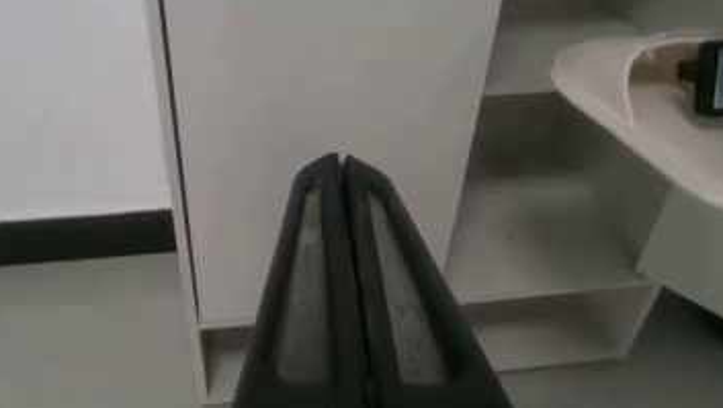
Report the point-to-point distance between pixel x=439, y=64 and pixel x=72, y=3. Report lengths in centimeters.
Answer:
32.1
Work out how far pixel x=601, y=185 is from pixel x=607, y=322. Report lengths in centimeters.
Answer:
13.3
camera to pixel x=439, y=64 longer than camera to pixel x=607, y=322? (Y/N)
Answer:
N
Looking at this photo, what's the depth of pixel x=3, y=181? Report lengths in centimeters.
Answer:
60.2
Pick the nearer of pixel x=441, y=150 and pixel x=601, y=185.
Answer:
pixel x=441, y=150
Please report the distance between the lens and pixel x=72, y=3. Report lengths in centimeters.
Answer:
52.9
